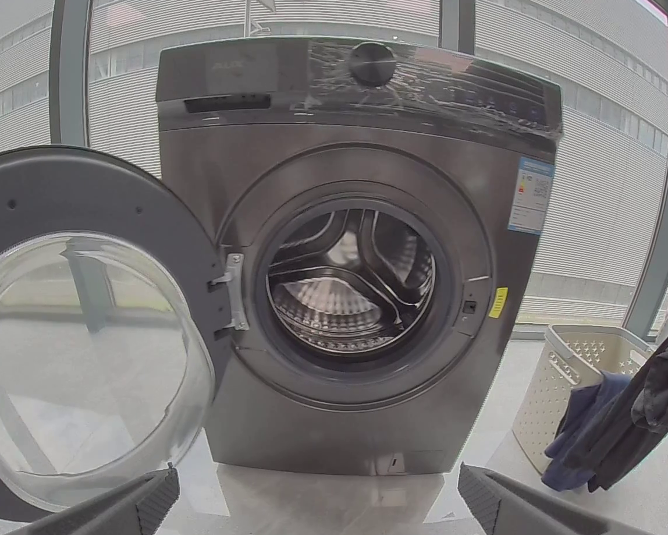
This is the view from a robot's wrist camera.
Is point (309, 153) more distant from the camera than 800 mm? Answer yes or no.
no
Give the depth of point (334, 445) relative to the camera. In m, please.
About 0.565 m.
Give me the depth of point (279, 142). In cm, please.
Maybe 39.2 cm.
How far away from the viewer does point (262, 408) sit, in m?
Maybe 0.532 m.
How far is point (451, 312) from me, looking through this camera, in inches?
The camera is 18.9 in from point (451, 312).
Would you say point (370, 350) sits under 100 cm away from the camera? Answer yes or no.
yes
